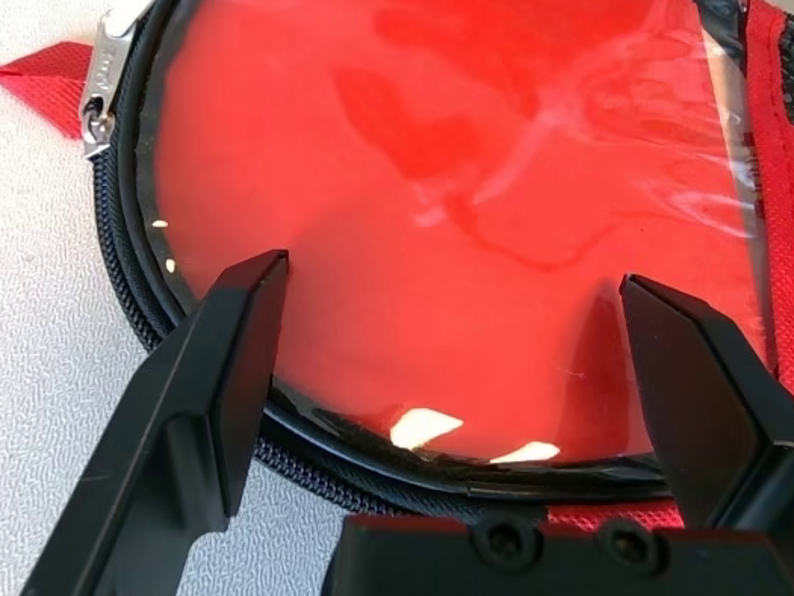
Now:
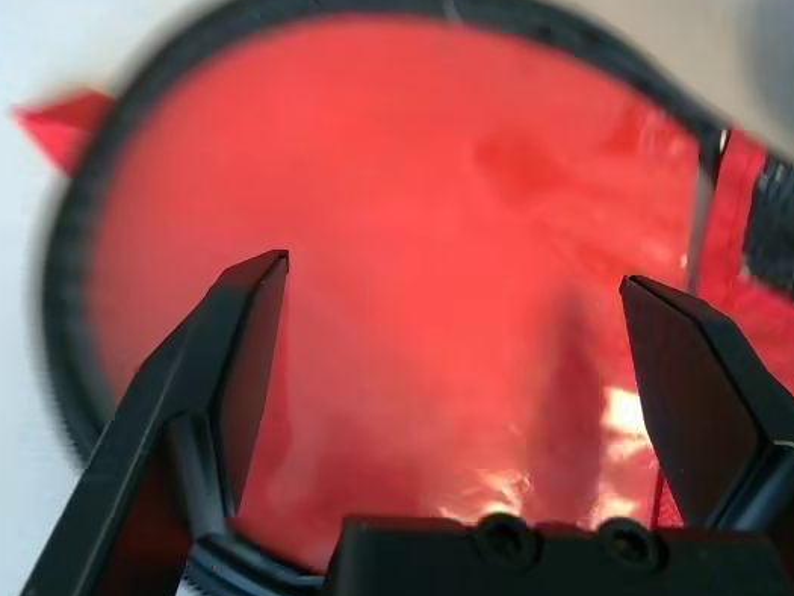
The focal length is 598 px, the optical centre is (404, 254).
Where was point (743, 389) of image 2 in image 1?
on the gripper
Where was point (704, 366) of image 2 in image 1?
on the gripper
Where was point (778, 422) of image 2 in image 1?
on the gripper
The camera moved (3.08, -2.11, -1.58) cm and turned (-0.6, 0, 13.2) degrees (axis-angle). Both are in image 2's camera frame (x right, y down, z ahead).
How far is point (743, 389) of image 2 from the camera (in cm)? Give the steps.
In image 1: it moves with the camera, so can't triangulate
Estimated depth ≈ 8.6 cm
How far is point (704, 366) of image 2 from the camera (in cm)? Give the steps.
In image 1: it moves with the camera, so can't triangulate
Estimated depth ≈ 9.5 cm
